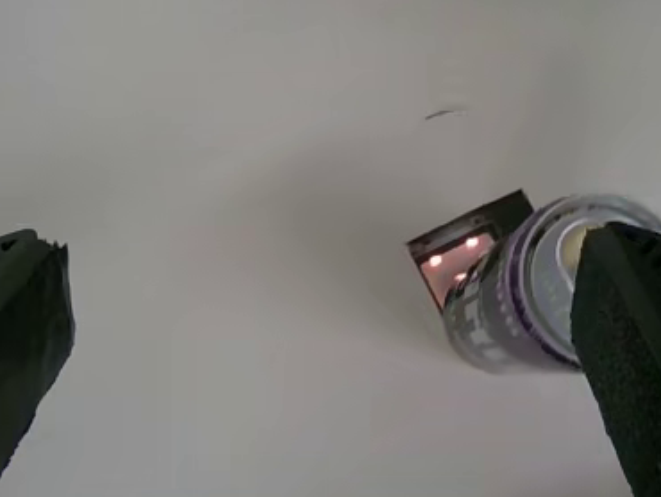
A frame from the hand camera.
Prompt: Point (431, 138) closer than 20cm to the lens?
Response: No

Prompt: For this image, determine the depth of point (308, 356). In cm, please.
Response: 35.7cm

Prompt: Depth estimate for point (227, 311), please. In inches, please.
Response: 14.2in

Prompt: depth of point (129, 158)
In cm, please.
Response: 37.4cm

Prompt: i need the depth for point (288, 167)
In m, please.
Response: 0.372m

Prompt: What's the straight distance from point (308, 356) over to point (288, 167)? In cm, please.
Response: 9.9cm

